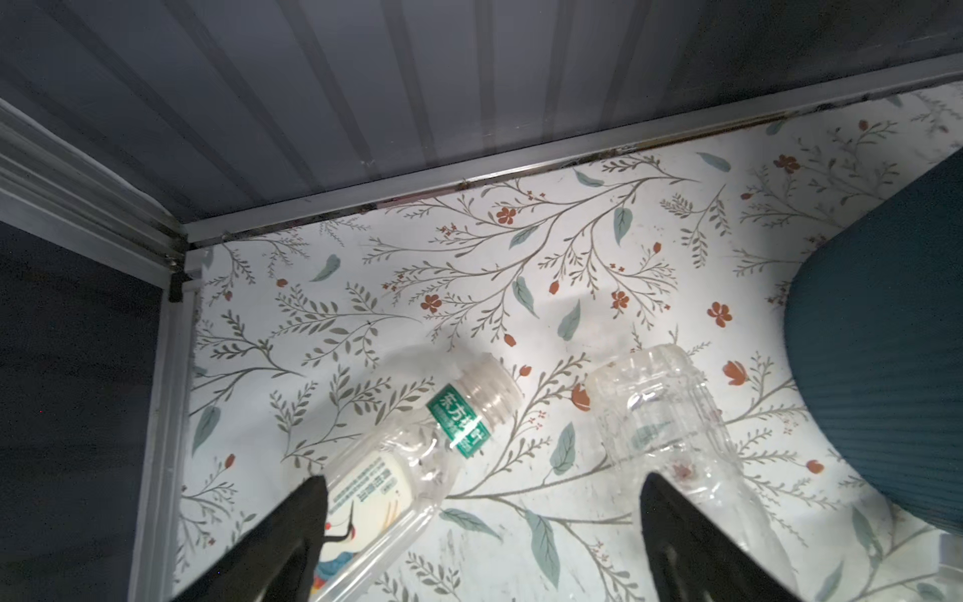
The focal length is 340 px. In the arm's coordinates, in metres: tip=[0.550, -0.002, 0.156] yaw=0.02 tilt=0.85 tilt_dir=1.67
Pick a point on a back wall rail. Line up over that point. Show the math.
Back wall rail: pixel (469, 177)
Spot straight below the gripper: (496, 468)
Error right in the picture ≈ -0.020 m
Error up in the picture ≈ 0.230 m
Picture right, in the arm's axes = (cos(yaw), sin(yaw)) = (cos(0.02), sin(0.02)) = (1.000, 0.020)
Picture up, in the arm's axes = (-sin(yaw), cos(yaw)) = (-0.020, 1.000)
Move = error right * picture right + error up * picture up = -0.020 * (1.000, 0.020) + 0.230 * (-0.020, 1.000) = (-0.025, 0.230) m
New position = tip + move = (0.550, -0.002) + (-0.025, 0.230) = (0.525, 0.228) m
Distance to move = sqrt((-0.025)^2 + 0.230^2) = 0.231 m
Already lined up (within 0.02 m)? 0.231 >= 0.02, so no
